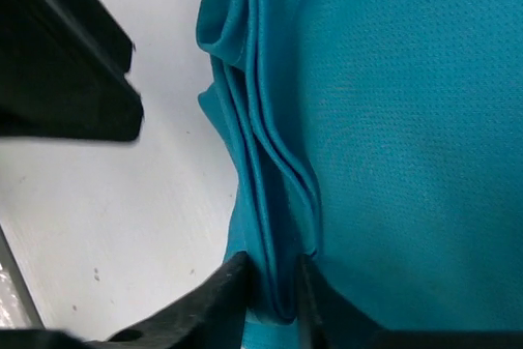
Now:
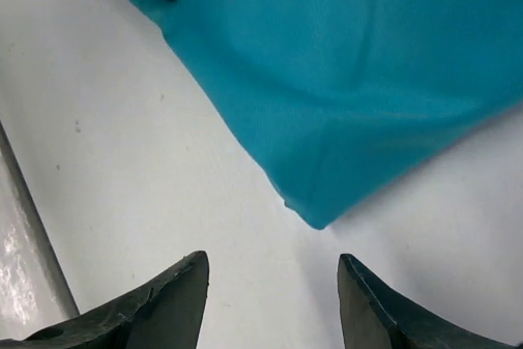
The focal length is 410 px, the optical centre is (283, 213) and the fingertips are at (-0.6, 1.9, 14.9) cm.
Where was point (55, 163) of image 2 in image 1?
[71, 302]
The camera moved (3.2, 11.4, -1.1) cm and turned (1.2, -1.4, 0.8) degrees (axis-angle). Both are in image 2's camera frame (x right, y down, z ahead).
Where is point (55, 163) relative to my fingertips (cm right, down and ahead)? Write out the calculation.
Same point in image 1: (71, 302)
Lens distortion: small
Corrected for the turn = (71, 302) rotated by (-1.2, 1.4, -0.8) degrees = (84, 313)
Parallax in y = 313 - 163 = 150 px
Pixels from centre = 313 - 213 = 100 px
Depth = (focal length · move down - pixels from centre · move ahead) / parallax = (410 · 11.4 - 100 · (-1.1)) / 150 = (4674 - (-110)) / 150 = 4784 / 150 = 31.9 cm
Right of the camera ≈ -17.9 cm
Down from the camera ≈ -4.0 cm
From the fingertips = (right, down, depth) - fingertips = (-17.9, -4.0, 31.9) - (-0.6, 1.9, 14.9) = (-17.3, -5.9, 17.0) cm
Between the fingers? no
